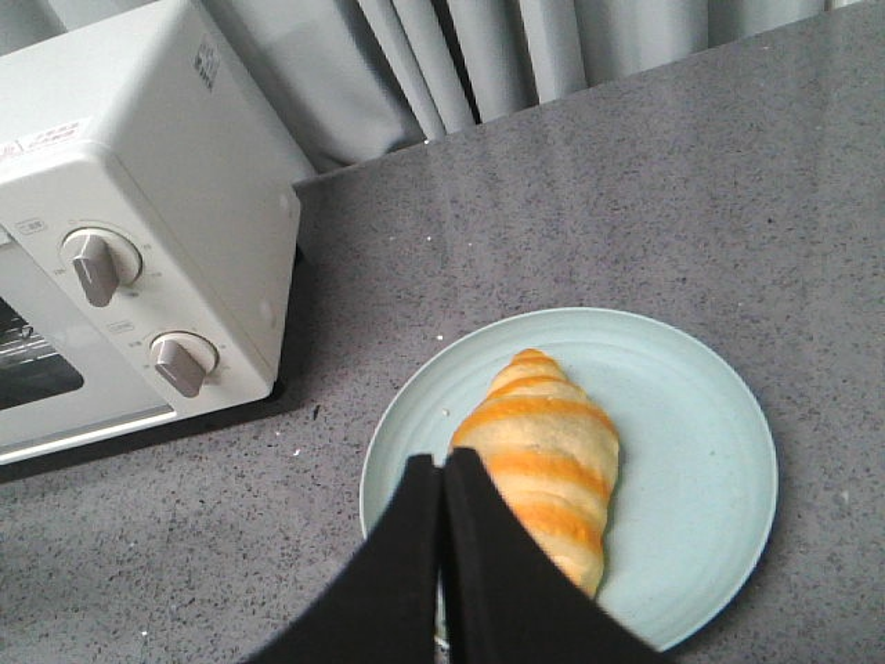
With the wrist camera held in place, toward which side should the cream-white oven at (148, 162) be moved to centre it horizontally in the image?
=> right
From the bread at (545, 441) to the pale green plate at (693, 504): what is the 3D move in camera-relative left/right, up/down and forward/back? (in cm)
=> 6.9 cm to the right, 2.9 cm down, 0.3 cm forward
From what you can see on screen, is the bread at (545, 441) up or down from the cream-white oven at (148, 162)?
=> down
